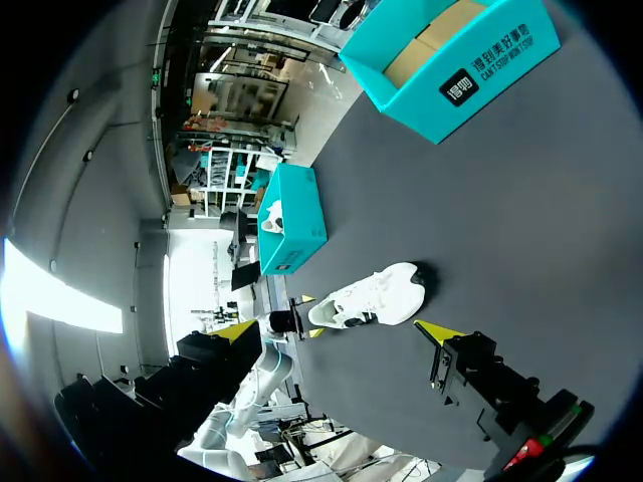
**How far does the sneaker at (372,297) lie from the point of view of this shot in centimeters?**
35.9 cm

**Which object has the greater depth, the spot at pixel (423,342) or the spot at pixel (343,152)?**
The spot at pixel (343,152)

**Roughly how far is the sneaker at (372,297) from the spot at pixel (343,152) in the actual scene in centimeters?**
43.6 cm

**Tell me which of the spot at pixel (193,229) and the spot at pixel (421,102) sits nearer to the lens.**
The spot at pixel (421,102)

